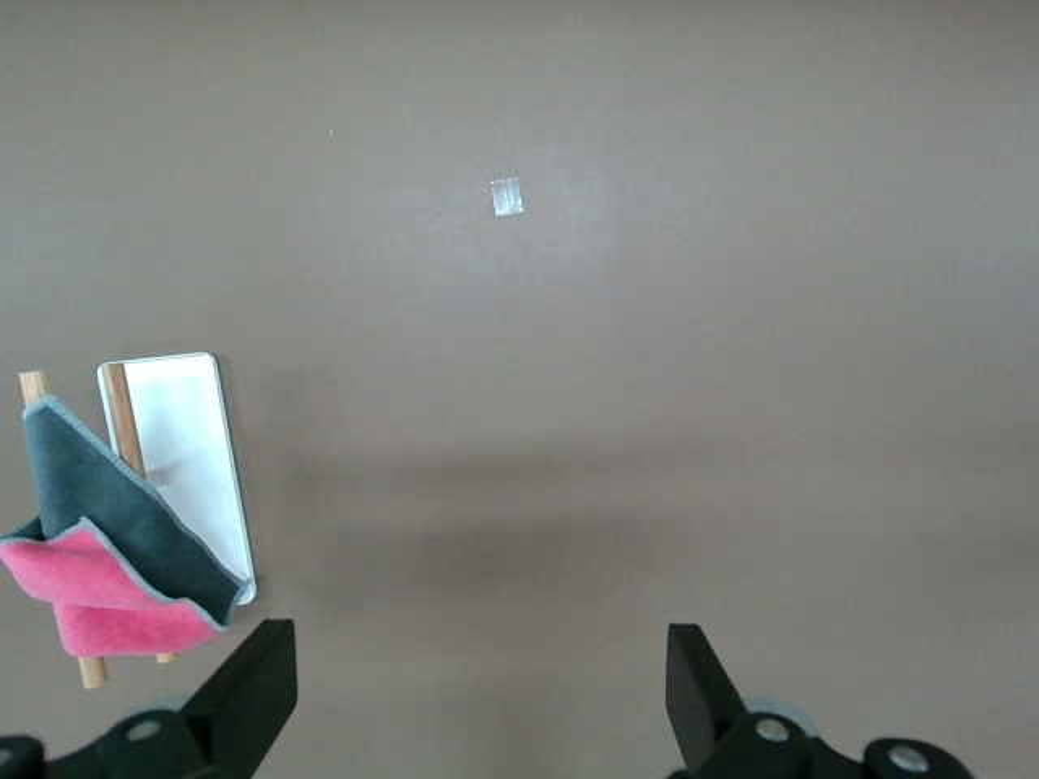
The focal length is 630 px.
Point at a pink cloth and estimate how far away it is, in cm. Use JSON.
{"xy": [109, 615], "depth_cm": 46.2}
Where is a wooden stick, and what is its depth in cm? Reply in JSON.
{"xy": [34, 382], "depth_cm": 43.9}
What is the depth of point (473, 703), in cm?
61.1
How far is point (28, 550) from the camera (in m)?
0.43
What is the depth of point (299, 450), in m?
0.58
